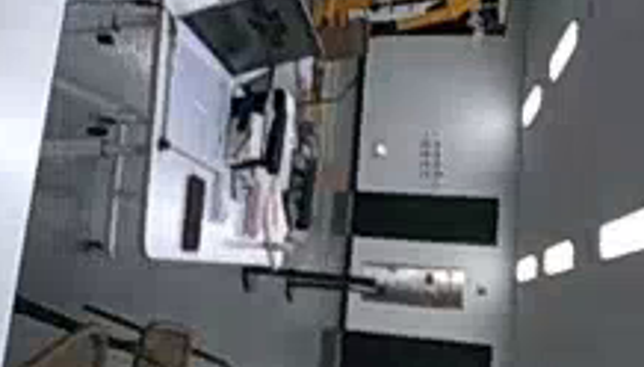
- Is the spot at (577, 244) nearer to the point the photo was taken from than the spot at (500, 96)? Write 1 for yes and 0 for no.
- 1
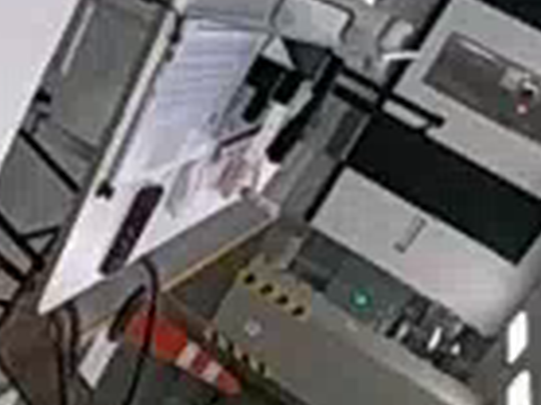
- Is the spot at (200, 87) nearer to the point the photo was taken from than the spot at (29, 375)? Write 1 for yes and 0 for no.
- 1
